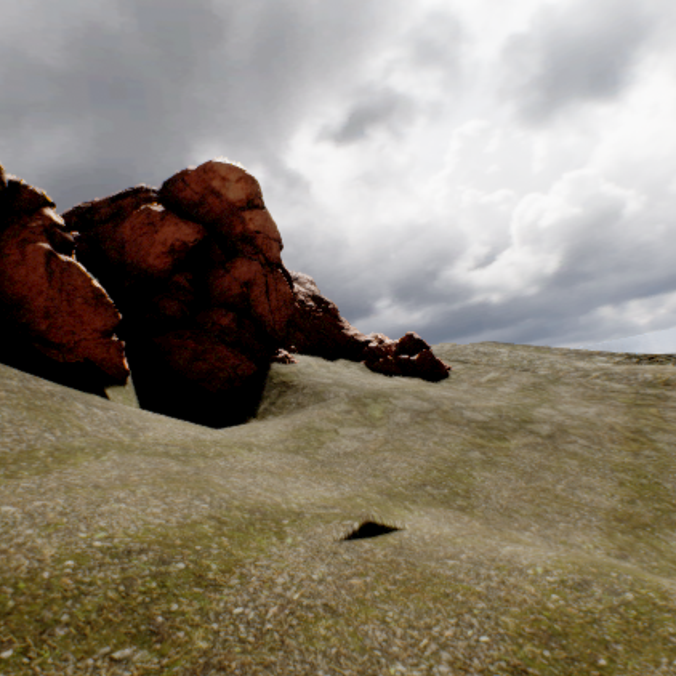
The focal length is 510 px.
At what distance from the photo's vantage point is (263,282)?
1959 centimetres

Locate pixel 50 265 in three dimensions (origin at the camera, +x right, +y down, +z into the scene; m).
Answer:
(-6.24, -1.58, 10.79)

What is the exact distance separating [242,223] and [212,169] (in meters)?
2.51

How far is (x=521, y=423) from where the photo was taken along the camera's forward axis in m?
14.4

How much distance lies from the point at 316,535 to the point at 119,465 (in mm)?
2968

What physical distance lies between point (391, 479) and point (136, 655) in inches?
260

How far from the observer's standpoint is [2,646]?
3390 mm

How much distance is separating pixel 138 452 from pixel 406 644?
17.0 feet

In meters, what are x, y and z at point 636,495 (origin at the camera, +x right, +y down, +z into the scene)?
(6.10, 3.23, 10.89)

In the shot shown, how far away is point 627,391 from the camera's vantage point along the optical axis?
60.3 ft

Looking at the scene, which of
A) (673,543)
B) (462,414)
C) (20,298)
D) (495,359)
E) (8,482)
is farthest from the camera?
(495,359)

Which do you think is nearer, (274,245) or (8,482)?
(8,482)

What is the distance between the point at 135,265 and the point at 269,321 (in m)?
5.32

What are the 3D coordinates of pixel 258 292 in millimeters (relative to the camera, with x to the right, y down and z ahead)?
(-3047, -1740, 19300)

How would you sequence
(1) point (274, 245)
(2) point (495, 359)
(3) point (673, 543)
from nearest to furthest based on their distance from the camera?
(3) point (673, 543) < (1) point (274, 245) < (2) point (495, 359)

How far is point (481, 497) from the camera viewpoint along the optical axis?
9.53m

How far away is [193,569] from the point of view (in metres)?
4.47

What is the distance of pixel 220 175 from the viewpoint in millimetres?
19625

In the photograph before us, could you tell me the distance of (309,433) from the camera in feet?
39.0

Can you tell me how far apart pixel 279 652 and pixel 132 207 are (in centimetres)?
1874

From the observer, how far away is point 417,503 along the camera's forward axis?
8537 millimetres

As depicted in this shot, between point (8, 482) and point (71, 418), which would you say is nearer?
point (8, 482)

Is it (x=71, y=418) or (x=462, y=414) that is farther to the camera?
(x=462, y=414)
